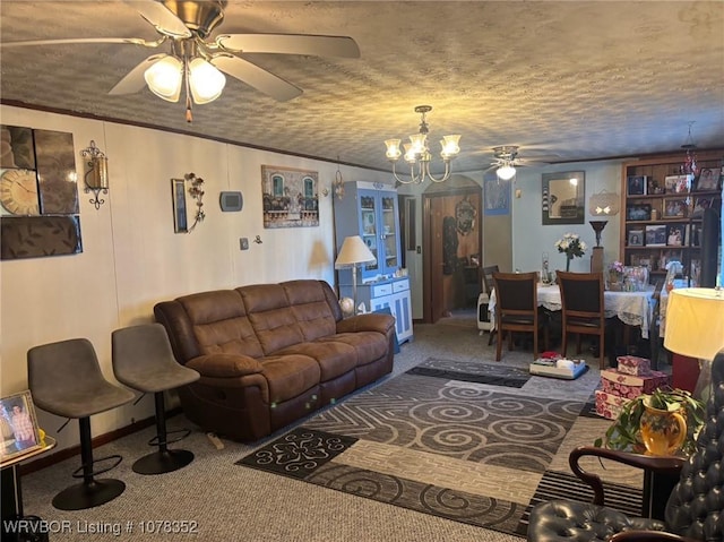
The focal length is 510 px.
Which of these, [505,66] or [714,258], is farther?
[714,258]

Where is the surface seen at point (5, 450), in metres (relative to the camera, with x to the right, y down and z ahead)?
(-1.57, 0.79, 2.22)

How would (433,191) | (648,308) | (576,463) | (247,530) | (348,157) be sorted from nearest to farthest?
(576,463), (247,530), (648,308), (348,157), (433,191)

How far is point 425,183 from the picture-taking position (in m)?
7.46

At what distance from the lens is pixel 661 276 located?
614cm

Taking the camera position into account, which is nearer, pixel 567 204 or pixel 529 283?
pixel 529 283

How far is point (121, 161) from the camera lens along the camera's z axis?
144 inches

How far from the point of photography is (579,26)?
2059 mm

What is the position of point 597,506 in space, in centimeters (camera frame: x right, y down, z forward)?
(94, 94, 201)

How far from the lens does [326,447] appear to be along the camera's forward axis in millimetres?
3404

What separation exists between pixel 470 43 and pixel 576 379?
3.51 metres

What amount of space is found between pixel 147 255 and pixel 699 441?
357 cm

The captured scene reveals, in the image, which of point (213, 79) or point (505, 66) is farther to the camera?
point (505, 66)

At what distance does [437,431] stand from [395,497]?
0.93 meters

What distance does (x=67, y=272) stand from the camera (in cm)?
334

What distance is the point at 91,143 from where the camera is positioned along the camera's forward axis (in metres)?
3.48

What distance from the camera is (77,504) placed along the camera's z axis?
9.10 ft

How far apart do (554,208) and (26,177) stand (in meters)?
5.81

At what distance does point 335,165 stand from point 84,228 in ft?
10.1

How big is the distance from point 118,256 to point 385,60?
2.41 metres

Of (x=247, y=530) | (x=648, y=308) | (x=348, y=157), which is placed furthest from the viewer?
(x=348, y=157)

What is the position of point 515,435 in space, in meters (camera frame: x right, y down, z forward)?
(1.07, 1.14, 3.52)

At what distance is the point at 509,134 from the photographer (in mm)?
4387
